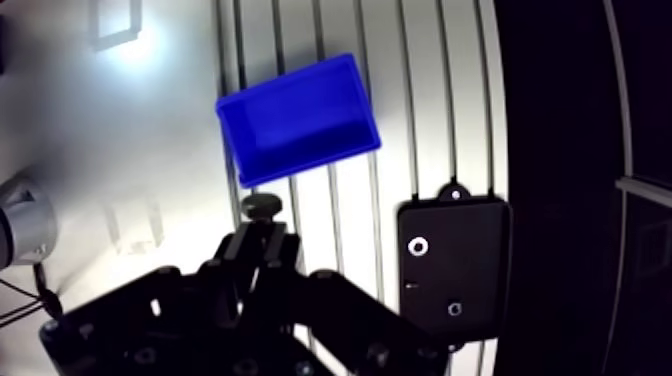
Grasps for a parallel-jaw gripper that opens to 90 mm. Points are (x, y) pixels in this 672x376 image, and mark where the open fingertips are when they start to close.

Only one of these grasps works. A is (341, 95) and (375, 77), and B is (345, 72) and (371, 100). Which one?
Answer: A

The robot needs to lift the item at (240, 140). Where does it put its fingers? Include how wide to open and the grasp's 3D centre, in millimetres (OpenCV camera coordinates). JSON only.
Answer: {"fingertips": [[303, 148], [312, 175]], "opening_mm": 32, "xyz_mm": [-27, -41, 430]}

